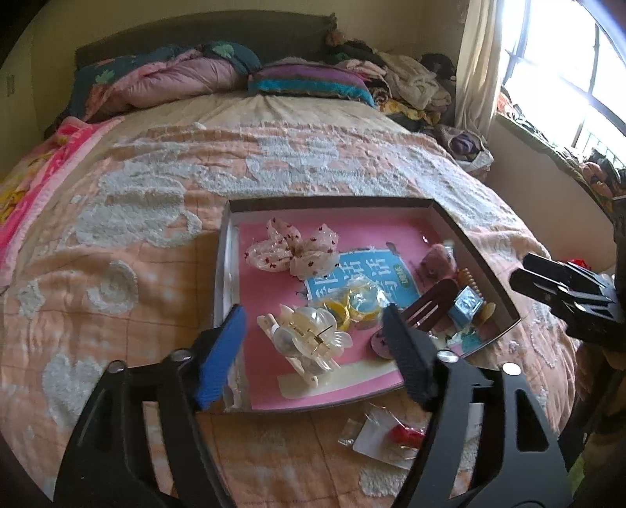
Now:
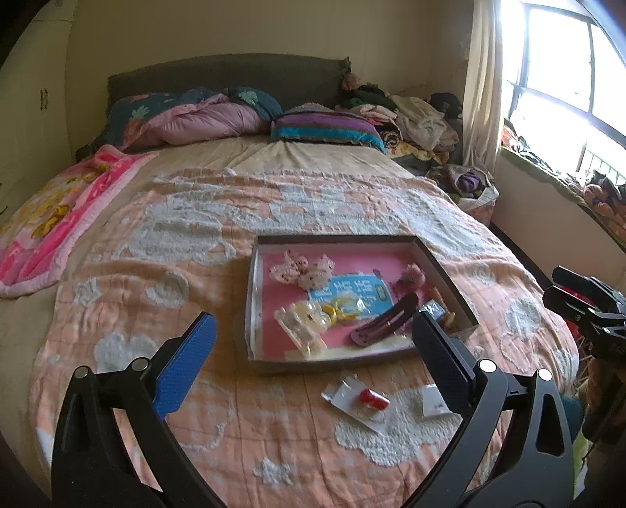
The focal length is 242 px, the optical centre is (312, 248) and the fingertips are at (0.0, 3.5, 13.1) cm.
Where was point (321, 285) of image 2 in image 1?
[324, 273]
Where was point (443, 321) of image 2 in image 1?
[478, 315]
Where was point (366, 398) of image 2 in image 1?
[400, 437]
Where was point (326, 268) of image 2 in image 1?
[328, 244]
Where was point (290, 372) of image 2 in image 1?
[290, 412]
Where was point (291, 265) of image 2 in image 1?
[278, 242]
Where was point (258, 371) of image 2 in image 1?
[243, 415]
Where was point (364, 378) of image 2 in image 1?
[393, 406]
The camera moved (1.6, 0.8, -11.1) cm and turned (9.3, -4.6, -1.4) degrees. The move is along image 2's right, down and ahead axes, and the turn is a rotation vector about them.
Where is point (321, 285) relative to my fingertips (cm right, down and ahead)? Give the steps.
Match in image 1: (324, 273)
Lens distortion: small
Without the rotation = (324, 273) rotated by (-9.3, 4.6, 1.4) degrees = (343, 315)
Shift in y = 315 - 285 = 30 px
Pixels from centre = 315 - 248 = 67 px
Depth = (focal length * move down - pixels from centre * move ahead) / shift = (242 * 0.8 - 67 * (-11.1)) / 30 = (193.6 - (-743.7)) / 30 = 937.3 / 30 = 31.2 cm
Right of the camera = (x - centre x) * depth / focal length = (321 - 312) * 31.2 / 242 = 1.2 cm
Down from the camera = (y - centre y) * depth / focal length = (285 - 248) * 31.2 / 242 = 4.8 cm
Offset = (right, down, depth) - fingertips = (1.2, 4.8, 31.2) - (0.0, 3.5, 13.1) = (1.2, 1.3, 18.1) cm
Between the fingers? no
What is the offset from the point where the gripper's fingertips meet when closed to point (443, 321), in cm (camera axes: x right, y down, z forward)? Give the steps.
Match in image 1: (478, 315)
Lens distortion: too large to triangulate
Depth by eye ~ 29.9 cm
Right of the camera ~ 18.7 cm
Down from the camera ~ 10.5 cm
Offset = (right, down, depth) - fingertips = (18.7, 10.5, 29.9) - (0.0, 3.5, 13.1) = (18.7, 7.0, 16.8) cm
Between the fingers? no
